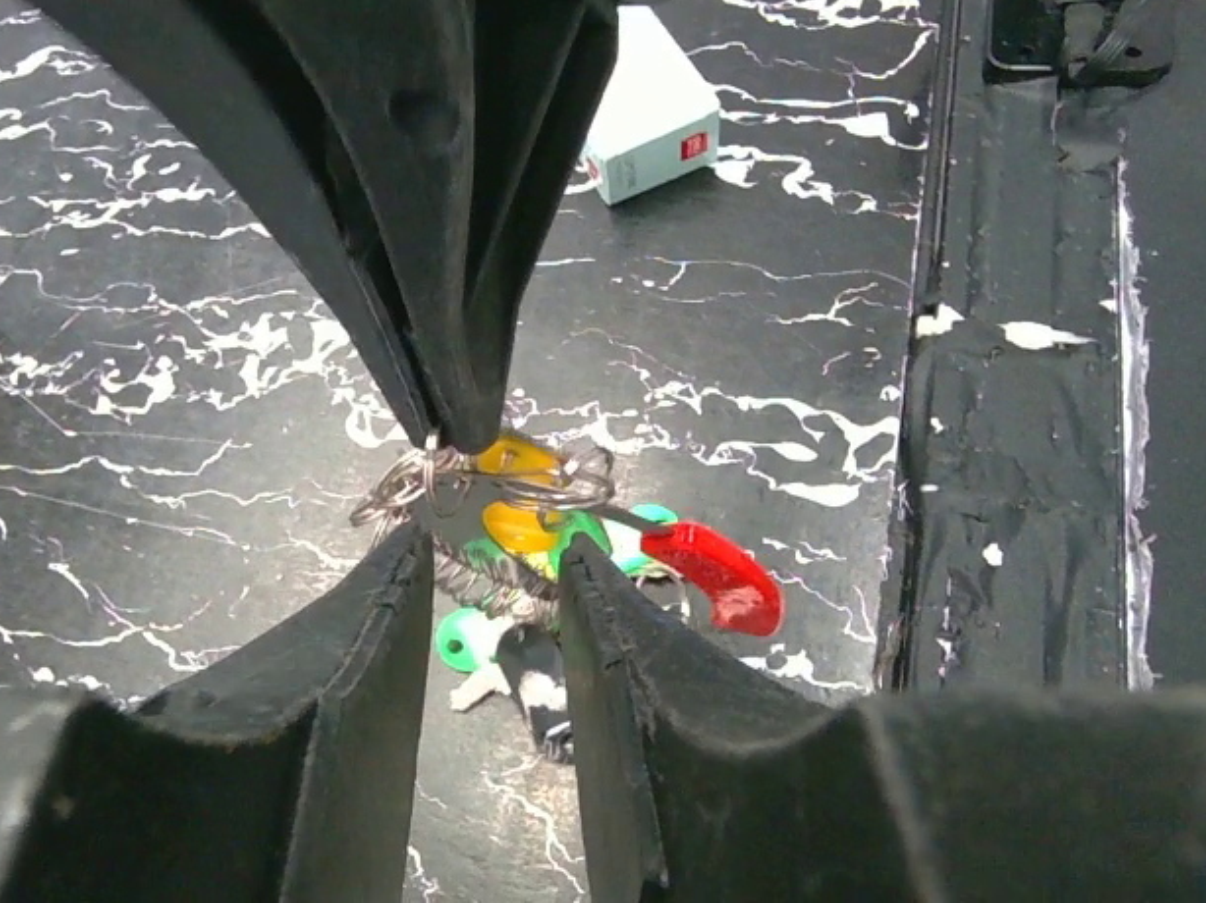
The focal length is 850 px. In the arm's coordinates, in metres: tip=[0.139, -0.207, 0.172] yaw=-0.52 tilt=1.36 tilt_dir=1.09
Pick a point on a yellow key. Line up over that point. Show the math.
Yellow key: at (517, 531)
Going straight down, the gripper lands at: (517, 585)
Offset right in the picture ~ 0.001 m
Offset up in the picture ~ 0.010 m
Picture right, in the arm's axes = (cos(yaw), sin(yaw)) = (cos(-0.52), sin(-0.52)) = (0.868, -0.497)
Picture up, in the arm's axes = (-sin(yaw), cos(yaw)) = (0.497, 0.868)
Move = offset right * picture right + offset up * picture up = 0.001 * (0.868, -0.497) + 0.010 * (0.497, 0.868) = (0.006, 0.008) m
Goal = tip + move = (0.139, -0.207) + (0.006, 0.008) = (0.145, -0.199) m
Length of the move = sqrt(0.006**2 + 0.008**2) = 0.010 m
Lined up before moving (within 0.02 m)? 0.010 < 0.02, so yes
